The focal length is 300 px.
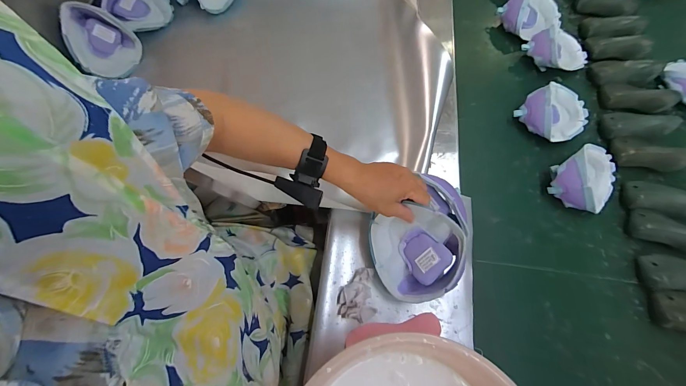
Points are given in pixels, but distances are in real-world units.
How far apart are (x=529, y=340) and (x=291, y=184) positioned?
48.7 centimetres

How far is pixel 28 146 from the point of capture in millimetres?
140

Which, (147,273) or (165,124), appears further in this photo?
(165,124)

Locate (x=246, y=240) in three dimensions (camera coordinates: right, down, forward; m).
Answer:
(-0.160, 0.080, 0.497)

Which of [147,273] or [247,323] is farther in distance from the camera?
[247,323]

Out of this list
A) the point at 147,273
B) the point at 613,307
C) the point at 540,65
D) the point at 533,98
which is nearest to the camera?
the point at 147,273

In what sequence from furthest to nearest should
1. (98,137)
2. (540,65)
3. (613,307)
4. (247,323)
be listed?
(540,65)
(613,307)
(247,323)
(98,137)

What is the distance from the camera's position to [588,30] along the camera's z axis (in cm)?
75.6

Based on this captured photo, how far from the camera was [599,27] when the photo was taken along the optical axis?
2.484 ft

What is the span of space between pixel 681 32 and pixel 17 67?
131.9 cm

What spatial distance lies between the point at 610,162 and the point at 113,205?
0.800m

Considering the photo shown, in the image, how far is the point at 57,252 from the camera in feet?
0.507

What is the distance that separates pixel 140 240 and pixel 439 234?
38.9 cm

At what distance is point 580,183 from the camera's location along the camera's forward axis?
538 millimetres

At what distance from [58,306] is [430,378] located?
409 millimetres

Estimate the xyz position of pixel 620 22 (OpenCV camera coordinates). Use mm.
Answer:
(690, -425, 740)

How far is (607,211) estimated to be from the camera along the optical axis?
59.2 centimetres

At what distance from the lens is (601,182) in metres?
0.601

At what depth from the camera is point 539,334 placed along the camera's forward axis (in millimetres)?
518

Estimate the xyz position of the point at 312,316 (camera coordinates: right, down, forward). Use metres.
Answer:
(-0.049, 0.202, 0.486)

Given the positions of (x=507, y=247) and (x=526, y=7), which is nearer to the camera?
(x=507, y=247)

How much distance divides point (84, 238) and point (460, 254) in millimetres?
416

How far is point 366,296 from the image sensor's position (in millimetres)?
470
